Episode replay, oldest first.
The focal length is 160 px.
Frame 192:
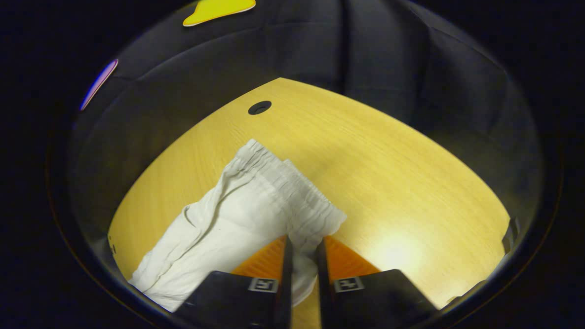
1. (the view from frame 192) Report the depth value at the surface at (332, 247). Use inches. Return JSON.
{"result_in": 3.9}
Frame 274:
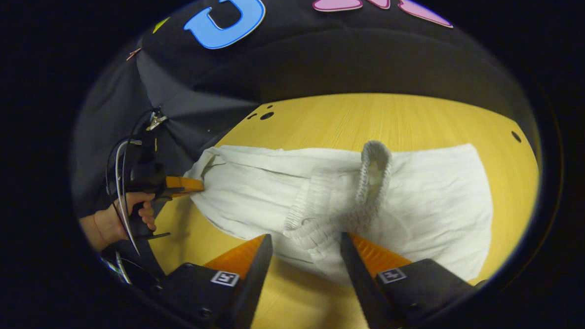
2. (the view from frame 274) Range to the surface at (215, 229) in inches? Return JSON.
{"result_in": 9.8}
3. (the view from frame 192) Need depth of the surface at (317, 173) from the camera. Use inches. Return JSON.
{"result_in": 7.2}
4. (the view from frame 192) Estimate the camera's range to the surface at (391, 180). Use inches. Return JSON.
{"result_in": 6.0}
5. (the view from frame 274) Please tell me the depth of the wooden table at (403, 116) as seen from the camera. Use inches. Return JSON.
{"result_in": 11.0}
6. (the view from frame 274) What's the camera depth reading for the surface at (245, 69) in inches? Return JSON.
{"result_in": 16.8}
